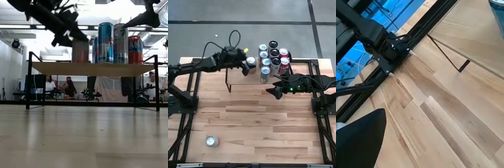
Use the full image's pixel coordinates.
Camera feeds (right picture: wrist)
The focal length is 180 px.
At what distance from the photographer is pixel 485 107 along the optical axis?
37.8cm

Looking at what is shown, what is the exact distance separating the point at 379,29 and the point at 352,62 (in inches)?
104.01

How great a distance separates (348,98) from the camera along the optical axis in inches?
28.29

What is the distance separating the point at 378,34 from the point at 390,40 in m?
0.065

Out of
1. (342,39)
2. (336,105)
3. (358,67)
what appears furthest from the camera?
(358,67)

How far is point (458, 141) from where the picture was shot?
38.0cm

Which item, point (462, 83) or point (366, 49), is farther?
point (366, 49)

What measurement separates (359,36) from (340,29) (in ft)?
1.872

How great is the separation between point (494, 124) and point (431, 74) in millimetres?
246

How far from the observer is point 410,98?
1.757ft

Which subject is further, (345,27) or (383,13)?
(383,13)

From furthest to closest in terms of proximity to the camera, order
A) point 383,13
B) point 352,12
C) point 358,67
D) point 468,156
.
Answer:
1. point 383,13
2. point 358,67
3. point 352,12
4. point 468,156

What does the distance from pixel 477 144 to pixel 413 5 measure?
2733mm

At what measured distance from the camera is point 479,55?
0.269 m

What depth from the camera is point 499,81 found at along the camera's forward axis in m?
0.387

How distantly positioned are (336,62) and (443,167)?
854 mm

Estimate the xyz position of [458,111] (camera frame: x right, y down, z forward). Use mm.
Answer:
(93, 66, 416)

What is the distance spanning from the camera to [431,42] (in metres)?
0.610

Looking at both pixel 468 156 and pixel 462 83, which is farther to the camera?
pixel 462 83

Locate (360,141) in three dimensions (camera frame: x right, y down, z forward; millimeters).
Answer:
(-25, 25, 79)

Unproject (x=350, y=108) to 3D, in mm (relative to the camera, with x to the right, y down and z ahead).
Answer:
(-258, 91, 688)

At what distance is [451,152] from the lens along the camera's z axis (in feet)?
1.236

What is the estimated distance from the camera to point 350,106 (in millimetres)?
695
